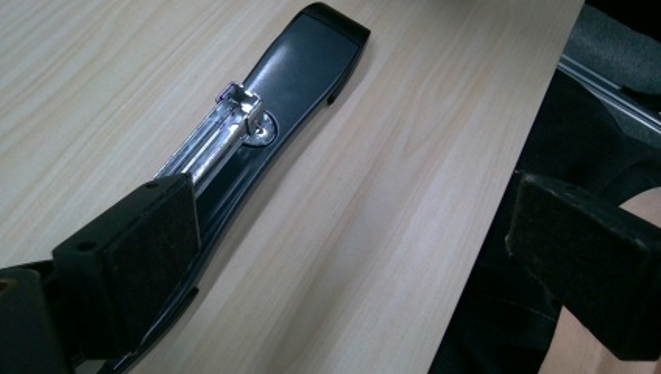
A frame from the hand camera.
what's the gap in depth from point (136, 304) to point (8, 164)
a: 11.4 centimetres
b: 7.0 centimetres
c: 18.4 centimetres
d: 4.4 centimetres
a
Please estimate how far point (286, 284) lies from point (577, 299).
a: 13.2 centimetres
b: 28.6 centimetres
a
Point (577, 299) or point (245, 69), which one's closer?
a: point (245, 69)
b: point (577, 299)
b
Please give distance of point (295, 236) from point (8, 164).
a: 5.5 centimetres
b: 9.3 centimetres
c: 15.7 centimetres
c
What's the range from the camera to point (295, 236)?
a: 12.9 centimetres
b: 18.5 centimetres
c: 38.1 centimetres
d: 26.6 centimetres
b
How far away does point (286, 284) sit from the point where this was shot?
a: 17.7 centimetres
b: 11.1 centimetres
a
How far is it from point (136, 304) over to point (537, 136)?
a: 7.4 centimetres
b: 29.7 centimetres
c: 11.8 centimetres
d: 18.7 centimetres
b
